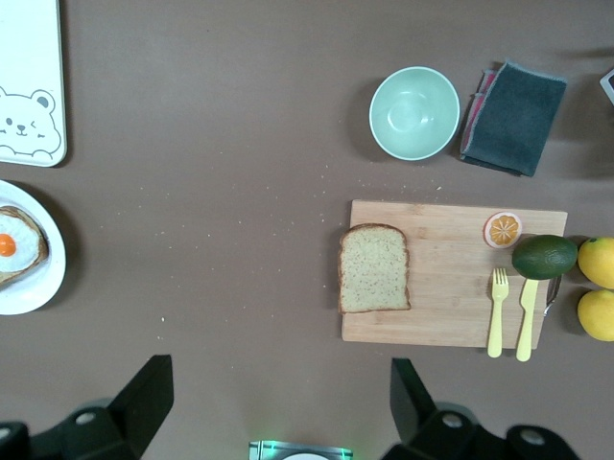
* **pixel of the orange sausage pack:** Can't see any orange sausage pack.
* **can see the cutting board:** 1.
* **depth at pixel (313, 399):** 66.7 centimetres.
